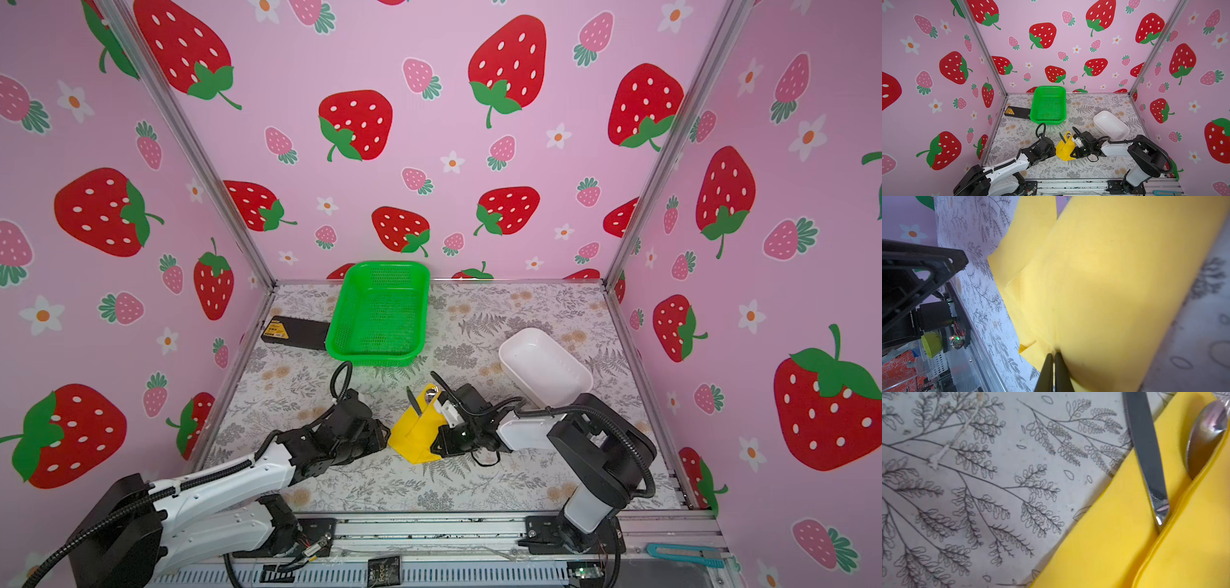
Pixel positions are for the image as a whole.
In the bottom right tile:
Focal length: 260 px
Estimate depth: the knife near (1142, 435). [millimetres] Approx. 159 millimetres.
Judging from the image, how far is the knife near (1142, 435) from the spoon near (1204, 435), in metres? Approx. 0.046 metres.
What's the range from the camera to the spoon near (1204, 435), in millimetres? Approx. 171 millimetres.
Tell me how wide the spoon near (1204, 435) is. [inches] Approx. 0.8 inches.
